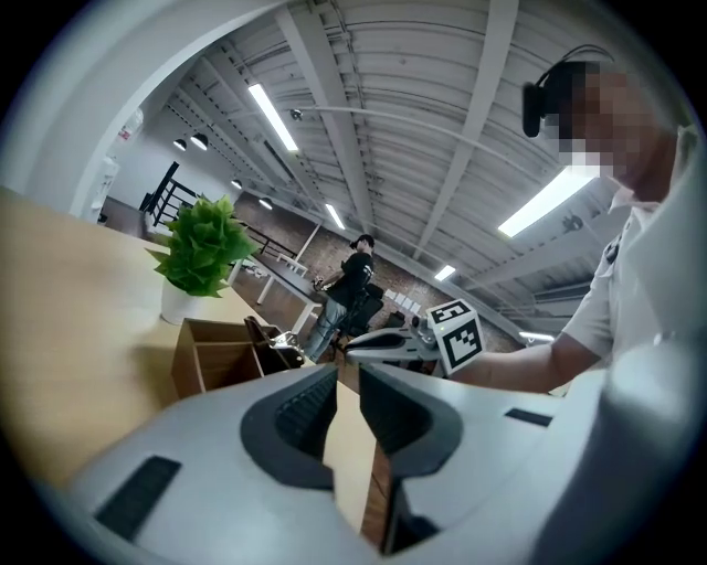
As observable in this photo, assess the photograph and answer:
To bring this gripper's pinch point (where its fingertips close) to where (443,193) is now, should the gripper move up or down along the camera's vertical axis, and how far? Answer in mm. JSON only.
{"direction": "up", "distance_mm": 1206}

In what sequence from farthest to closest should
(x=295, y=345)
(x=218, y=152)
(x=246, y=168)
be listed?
(x=246, y=168)
(x=218, y=152)
(x=295, y=345)

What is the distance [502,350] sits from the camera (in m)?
3.843

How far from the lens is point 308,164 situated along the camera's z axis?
11.078ft

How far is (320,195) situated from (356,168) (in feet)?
8.306

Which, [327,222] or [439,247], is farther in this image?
[327,222]

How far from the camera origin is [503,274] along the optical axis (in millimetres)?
2510

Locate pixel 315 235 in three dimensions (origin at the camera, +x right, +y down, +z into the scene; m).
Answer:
(-1.129, -1.439, 5.016)

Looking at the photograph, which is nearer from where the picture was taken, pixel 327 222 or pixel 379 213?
pixel 379 213

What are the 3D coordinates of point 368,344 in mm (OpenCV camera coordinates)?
(27, 102, 258)

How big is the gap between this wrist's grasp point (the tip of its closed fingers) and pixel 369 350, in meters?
0.129

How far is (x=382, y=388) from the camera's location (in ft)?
0.275

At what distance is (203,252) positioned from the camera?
0.258 metres

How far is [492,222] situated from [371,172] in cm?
215.0

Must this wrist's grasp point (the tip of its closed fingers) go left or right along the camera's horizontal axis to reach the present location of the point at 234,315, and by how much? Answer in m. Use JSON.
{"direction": "left", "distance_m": 0.390}

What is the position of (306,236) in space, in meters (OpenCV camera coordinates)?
(-1.380, -1.381, 4.908)

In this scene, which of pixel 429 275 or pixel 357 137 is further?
pixel 429 275

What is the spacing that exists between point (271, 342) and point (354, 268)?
1.485m

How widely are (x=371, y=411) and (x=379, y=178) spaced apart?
3.279 metres

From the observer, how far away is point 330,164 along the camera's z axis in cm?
299.9

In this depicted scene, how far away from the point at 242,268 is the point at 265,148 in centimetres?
285.7

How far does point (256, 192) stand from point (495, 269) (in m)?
7.250

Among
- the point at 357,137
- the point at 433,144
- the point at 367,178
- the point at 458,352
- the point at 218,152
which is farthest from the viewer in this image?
the point at 218,152

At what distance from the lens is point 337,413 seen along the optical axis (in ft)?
1.128

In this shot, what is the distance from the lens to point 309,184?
13.411 ft

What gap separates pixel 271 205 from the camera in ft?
15.846

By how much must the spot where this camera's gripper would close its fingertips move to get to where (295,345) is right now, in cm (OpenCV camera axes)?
(-10.6, 5.9, 16.4)
